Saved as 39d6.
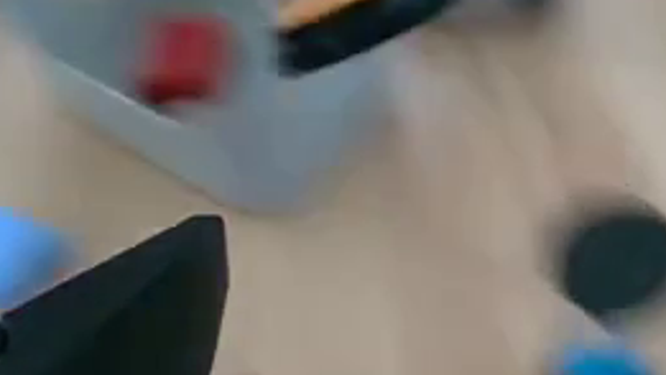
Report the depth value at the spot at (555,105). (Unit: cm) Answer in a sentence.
The spot at (555,105) appears at a camera distance of 45.9 cm.
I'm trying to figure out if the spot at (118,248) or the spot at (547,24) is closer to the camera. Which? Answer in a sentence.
Out of the spot at (118,248) and the spot at (547,24), closest to the camera is the spot at (118,248).
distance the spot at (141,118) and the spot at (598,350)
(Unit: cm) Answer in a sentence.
Taking depth into account, the spot at (141,118) and the spot at (598,350) are 24.3 cm apart.
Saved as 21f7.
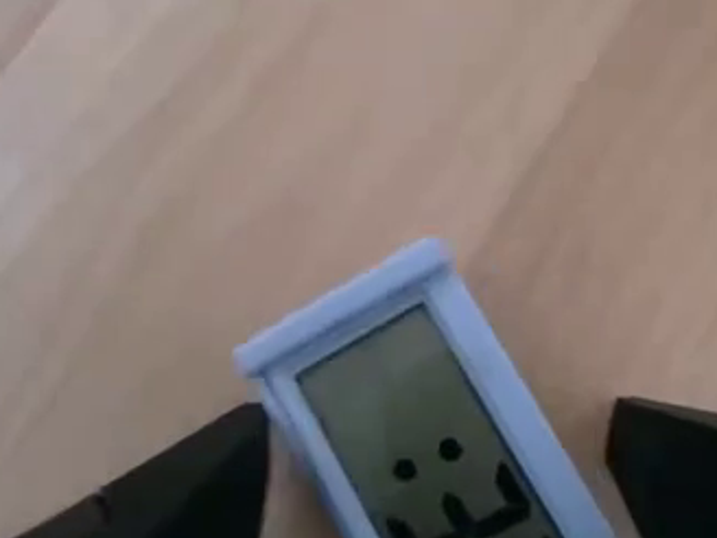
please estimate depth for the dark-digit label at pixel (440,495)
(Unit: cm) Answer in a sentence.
In camera coordinates, the dark-digit label at pixel (440,495) has a depth of 9.5 cm.
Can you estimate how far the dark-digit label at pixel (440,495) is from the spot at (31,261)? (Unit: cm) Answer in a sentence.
The distance of the spot at (31,261) from the dark-digit label at pixel (440,495) is about 8.0 cm.
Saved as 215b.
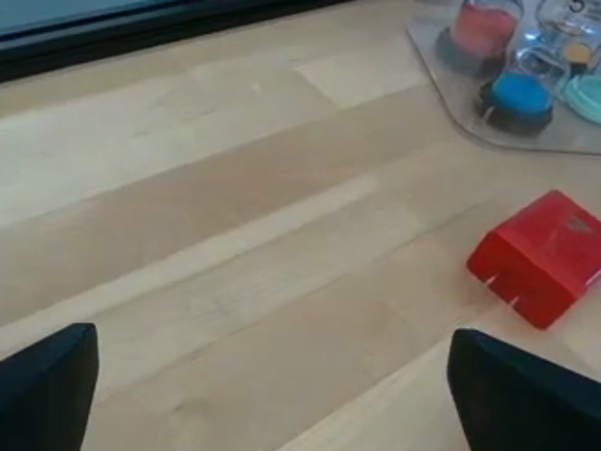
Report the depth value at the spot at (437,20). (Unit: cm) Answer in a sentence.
Measured from the camera, the spot at (437,20) is 44.1 cm away.
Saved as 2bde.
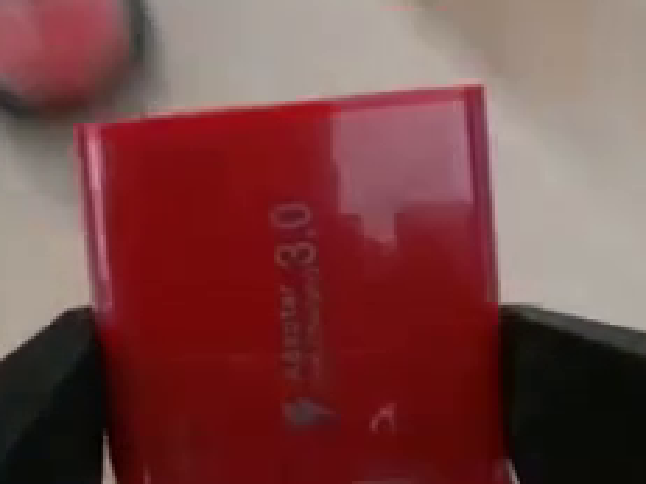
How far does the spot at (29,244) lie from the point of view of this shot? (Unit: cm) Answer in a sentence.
The estimated depth of the spot at (29,244) from the camera is 20.3 cm.
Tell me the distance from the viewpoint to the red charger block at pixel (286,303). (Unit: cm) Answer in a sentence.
Along the camera's viewing axis, the red charger block at pixel (286,303) is 9.8 cm out.
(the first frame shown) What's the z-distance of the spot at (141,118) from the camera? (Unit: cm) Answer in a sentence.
The range from the camera to the spot at (141,118) is 42.4 cm.
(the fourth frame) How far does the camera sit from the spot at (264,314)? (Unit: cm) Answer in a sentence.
The picture puts the spot at (264,314) at a depth of 9.8 cm.
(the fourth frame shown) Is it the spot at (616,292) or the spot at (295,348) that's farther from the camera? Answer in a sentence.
Looking at the spot at (616,292) and the spot at (295,348), the one further back is the spot at (616,292).
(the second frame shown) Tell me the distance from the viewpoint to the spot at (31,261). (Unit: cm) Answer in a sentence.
From where the picture was taken, the spot at (31,261) is about 12.4 cm away.
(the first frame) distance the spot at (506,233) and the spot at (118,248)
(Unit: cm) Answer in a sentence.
The distance separating the spot at (506,233) and the spot at (118,248) is roughly 19.7 cm.
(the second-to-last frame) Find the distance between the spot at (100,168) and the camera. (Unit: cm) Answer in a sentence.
From the lens, the spot at (100,168) is about 27.6 cm away.
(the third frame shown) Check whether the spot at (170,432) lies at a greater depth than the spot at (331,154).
no
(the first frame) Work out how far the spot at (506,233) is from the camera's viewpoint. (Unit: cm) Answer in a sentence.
The distance between the lens and the spot at (506,233) is 40.6 cm.
